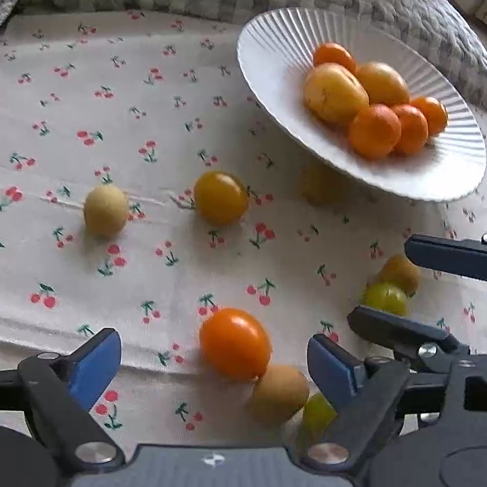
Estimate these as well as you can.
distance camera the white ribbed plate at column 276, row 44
I'd estimate 27.7 centimetres.
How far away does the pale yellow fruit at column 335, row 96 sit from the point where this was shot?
About 24.4 centimetres.
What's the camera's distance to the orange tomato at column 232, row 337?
Somewhere near 17.1 centimetres.
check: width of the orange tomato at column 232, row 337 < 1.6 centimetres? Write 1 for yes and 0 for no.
0
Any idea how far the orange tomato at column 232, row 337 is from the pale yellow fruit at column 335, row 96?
About 17.6 centimetres, straight-line.
